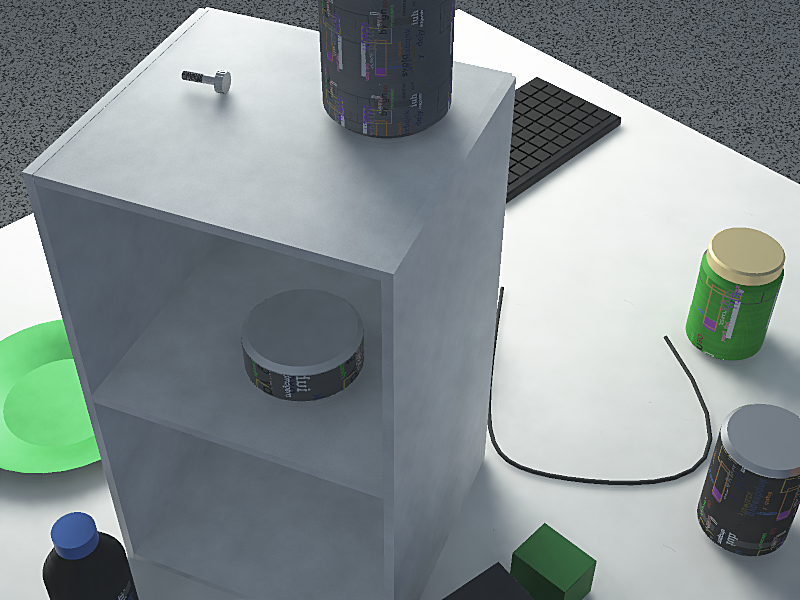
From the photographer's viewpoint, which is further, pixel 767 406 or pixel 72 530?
pixel 767 406

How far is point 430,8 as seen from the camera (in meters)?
0.635

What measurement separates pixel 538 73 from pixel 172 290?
74.6cm

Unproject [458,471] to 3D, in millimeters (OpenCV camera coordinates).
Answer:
(46, 136, 910)

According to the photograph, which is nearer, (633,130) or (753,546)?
(753,546)

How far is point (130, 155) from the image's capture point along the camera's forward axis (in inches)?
26.67

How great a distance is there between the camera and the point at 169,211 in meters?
0.639

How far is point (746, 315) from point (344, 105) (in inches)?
20.46

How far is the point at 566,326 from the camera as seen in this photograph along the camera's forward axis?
112.4cm

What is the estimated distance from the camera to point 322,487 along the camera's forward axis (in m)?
0.971

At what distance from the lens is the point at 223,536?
0.934 m

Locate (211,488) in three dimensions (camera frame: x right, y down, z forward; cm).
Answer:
(-15.9, 15.9, 96.9)

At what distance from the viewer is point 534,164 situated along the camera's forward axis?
1.290 m

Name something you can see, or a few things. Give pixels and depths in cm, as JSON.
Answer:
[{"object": "can", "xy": [303, 345], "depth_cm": 77.9}, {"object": "bolt", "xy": [216, 80], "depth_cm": 71.6}]

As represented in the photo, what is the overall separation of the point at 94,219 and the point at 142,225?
0.202ft

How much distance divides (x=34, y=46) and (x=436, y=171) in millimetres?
2647

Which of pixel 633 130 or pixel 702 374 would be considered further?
pixel 633 130

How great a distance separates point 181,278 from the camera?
872 millimetres
